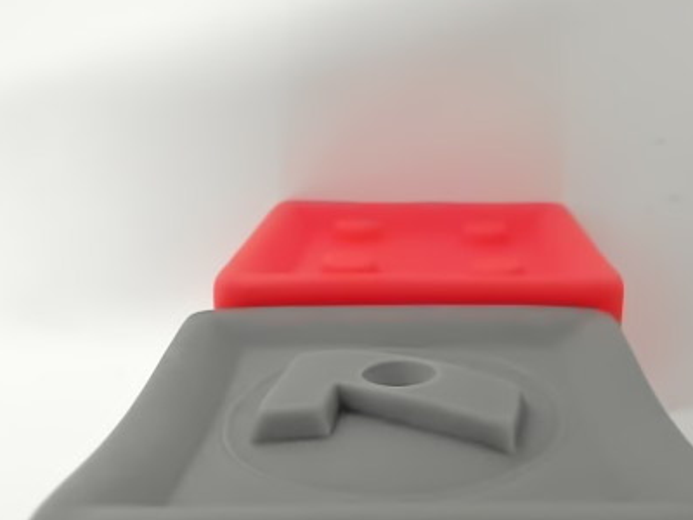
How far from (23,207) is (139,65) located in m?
0.035

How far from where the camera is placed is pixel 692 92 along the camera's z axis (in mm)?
154

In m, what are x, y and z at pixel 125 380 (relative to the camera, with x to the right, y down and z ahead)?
(-0.044, 0.024, 0.178)

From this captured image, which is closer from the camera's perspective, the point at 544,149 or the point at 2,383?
the point at 544,149

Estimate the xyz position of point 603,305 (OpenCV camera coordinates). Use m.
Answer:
(0.035, 0.006, 0.116)

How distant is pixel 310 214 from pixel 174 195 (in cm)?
2.8

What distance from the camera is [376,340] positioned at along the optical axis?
0.101 meters

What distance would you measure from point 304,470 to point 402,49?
9.8 cm

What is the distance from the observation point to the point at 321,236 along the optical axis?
0.468 feet

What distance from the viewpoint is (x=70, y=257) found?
0.173m

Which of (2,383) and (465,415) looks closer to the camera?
(465,415)

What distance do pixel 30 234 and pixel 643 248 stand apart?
4.55 inches

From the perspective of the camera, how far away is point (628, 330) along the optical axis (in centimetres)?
16.5

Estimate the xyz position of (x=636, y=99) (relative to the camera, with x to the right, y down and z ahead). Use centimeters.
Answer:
(5.2, -2.9, 15.5)

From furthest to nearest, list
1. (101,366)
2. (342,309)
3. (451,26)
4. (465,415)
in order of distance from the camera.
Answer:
1. (101,366)
2. (451,26)
3. (342,309)
4. (465,415)

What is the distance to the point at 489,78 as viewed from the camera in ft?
0.513

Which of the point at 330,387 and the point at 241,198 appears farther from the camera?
the point at 241,198

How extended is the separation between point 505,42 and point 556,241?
0.129ft

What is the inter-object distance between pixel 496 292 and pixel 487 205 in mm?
48

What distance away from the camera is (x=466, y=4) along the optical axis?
154 millimetres

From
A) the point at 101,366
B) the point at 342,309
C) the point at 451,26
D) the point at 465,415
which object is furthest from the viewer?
the point at 101,366

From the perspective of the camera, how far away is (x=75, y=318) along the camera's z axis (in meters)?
0.176

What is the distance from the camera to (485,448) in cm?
8.0
